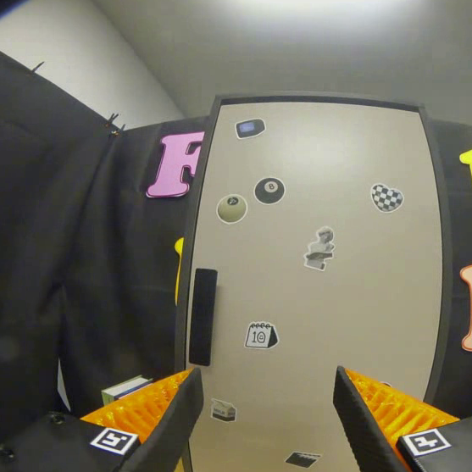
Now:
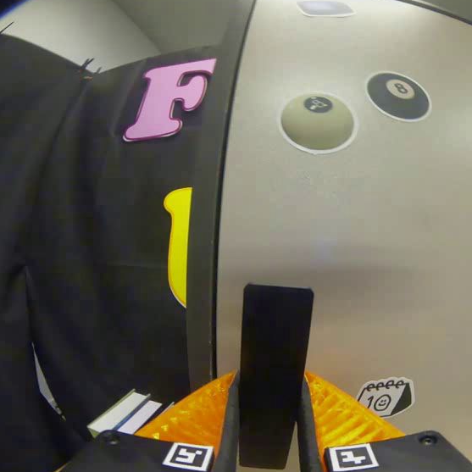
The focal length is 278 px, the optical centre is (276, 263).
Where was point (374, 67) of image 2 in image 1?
[263, 173]
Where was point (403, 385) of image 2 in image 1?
[270, 327]
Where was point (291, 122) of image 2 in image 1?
[221, 210]
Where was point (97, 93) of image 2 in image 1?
[124, 151]
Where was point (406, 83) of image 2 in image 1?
[275, 182]
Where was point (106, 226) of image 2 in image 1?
[131, 259]
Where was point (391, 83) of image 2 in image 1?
[267, 184]
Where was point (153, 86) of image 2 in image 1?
[168, 152]
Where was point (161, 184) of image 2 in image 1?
[172, 232]
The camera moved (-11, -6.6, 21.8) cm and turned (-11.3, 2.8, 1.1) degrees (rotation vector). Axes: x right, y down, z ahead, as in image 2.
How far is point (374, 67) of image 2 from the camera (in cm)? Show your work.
Same point in image 1: (263, 173)
Lens distortion: too large to triangulate
Depth by eye ≈ 13.5 cm
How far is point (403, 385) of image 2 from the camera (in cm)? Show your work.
Same point in image 1: (270, 327)
Lens distortion: too large to triangulate
Depth by eye ≈ 15.0 cm
